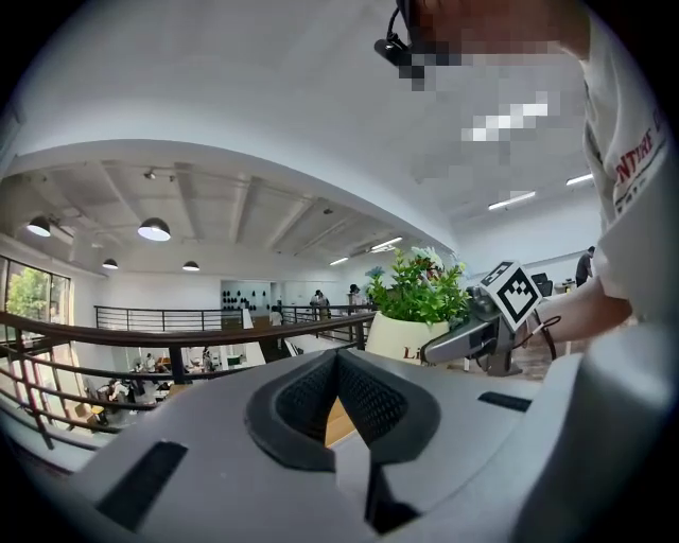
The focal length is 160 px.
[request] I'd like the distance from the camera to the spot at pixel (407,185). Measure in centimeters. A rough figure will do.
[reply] About 248 centimeters.
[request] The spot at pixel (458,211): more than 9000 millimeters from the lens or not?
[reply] nope
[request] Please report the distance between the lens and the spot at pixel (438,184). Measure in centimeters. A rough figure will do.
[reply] Its depth is about 297 centimeters.
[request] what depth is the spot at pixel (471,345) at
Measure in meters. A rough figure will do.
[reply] That's 0.15 meters.
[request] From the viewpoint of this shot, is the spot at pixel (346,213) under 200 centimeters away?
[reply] nope
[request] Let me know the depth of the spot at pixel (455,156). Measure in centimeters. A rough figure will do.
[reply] Depth: 226 centimeters.
